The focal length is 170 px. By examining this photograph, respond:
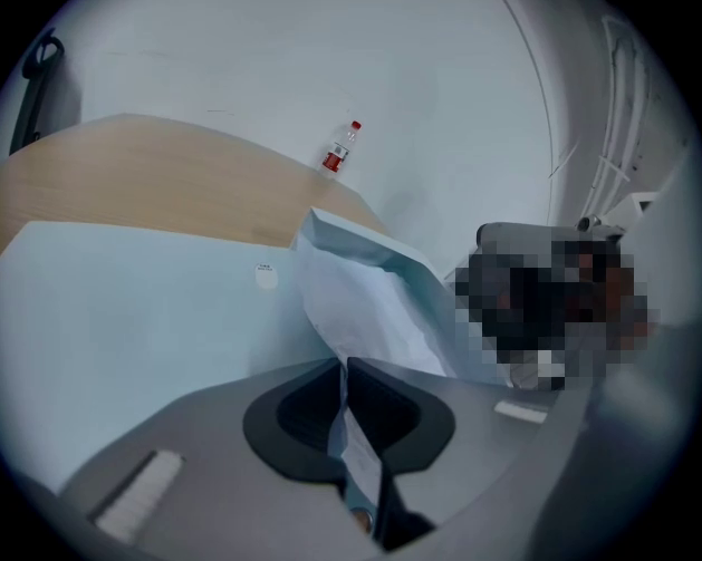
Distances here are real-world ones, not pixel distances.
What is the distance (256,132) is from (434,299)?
0.71 metres

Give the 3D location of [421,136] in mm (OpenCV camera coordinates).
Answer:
(309, -618, 562)

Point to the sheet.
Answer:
(359, 307)

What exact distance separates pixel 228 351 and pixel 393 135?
32.08 inches

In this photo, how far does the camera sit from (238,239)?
0.15 metres

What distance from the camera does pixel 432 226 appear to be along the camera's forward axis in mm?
1020

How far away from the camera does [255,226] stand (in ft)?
0.58

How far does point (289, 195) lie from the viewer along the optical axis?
0.29 metres

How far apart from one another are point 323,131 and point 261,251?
1.951ft

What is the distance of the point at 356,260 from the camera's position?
0.18 m

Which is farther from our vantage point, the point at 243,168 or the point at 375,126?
the point at 375,126

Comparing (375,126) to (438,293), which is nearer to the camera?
(438,293)

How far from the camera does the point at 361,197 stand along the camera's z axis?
658 mm

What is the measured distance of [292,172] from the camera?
0.40m

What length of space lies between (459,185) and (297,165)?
0.90 metres

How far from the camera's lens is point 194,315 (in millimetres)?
84

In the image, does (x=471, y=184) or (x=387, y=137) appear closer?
(x=387, y=137)

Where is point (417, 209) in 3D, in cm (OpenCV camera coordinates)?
(38.0, -40.2, 87.3)
